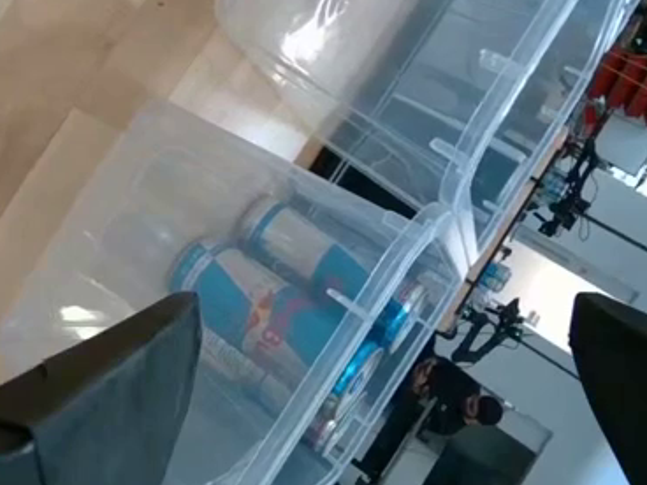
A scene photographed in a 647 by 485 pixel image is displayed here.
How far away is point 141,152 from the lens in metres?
0.261

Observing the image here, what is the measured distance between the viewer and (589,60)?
41.3 centimetres

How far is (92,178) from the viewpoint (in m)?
0.265

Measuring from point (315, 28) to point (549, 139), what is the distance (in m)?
0.197

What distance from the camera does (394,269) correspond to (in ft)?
0.651

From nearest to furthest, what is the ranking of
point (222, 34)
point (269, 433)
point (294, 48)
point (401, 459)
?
point (269, 433), point (222, 34), point (294, 48), point (401, 459)

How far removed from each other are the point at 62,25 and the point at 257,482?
179mm

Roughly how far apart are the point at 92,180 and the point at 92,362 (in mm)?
209

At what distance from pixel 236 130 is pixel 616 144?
4.240m

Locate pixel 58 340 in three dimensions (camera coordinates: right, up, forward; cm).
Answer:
(-11.3, -4.2, 24.7)

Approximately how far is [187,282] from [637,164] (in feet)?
14.244

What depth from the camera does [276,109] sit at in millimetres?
364

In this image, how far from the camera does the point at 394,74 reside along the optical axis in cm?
47.1

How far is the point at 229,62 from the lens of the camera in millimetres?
298

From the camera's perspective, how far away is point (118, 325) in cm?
8.9

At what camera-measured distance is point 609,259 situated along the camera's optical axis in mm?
4325

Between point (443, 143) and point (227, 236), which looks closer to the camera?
point (443, 143)

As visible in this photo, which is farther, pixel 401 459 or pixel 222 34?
pixel 401 459

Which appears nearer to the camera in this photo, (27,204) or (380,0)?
(27,204)

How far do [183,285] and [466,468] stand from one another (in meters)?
4.291

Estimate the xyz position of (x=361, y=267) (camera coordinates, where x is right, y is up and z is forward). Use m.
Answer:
(0.013, -0.009, 0.204)

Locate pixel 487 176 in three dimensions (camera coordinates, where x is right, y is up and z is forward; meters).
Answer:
(0.125, 0.050, 0.433)

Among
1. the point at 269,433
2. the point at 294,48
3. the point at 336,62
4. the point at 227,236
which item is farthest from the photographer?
the point at 336,62
